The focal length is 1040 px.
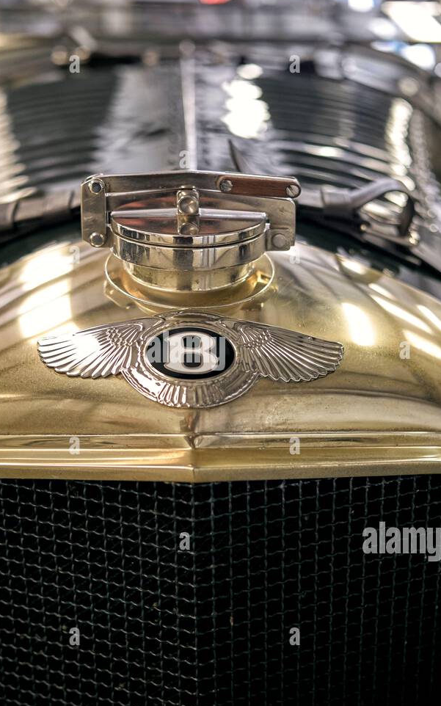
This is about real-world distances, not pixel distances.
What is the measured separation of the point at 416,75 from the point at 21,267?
1283mm

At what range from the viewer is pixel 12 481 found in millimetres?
1177

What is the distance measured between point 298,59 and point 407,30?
13.6 inches

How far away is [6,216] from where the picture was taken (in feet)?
4.65

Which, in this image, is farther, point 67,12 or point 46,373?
point 67,12

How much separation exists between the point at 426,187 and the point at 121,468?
3.08 ft

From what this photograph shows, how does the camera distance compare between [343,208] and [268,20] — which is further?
[268,20]

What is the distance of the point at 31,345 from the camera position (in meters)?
1.20

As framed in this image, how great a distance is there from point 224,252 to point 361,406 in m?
0.23

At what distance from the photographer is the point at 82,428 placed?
3.73 ft

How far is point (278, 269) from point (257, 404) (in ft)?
0.72

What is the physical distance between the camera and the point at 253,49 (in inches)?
87.2

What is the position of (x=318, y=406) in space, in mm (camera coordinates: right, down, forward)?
(109, 59, 1155)

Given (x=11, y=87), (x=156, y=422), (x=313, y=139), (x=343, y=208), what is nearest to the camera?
(x=156, y=422)

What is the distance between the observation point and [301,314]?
123cm

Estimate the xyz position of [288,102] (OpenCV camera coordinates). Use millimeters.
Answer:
(124, -460, 1925)

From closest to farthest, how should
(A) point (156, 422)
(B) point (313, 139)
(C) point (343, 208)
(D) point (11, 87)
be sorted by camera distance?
1. (A) point (156, 422)
2. (C) point (343, 208)
3. (B) point (313, 139)
4. (D) point (11, 87)

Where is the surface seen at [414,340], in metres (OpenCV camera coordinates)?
(0.23, -0.01, 1.25)

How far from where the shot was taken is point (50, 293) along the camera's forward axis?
1.28 m

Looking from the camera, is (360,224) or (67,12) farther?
(67,12)

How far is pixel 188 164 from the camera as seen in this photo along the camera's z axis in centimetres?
149

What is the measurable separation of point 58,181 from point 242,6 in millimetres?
1001

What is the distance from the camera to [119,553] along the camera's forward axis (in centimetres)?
119
